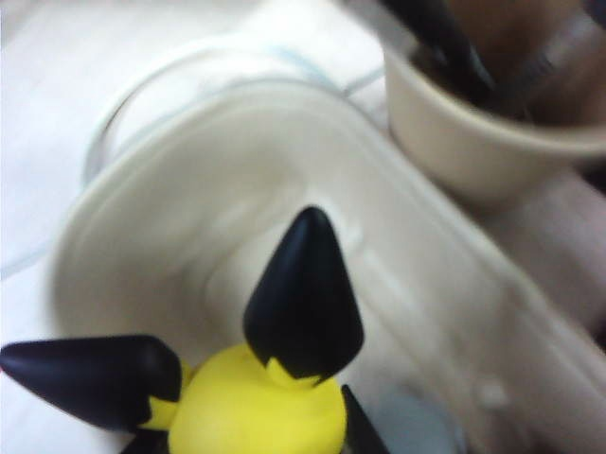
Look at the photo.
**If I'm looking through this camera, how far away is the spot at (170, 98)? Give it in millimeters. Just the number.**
200

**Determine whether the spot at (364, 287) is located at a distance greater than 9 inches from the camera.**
Nope

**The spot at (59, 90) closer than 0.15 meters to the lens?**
Nope

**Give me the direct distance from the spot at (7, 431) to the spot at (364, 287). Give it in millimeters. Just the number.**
151

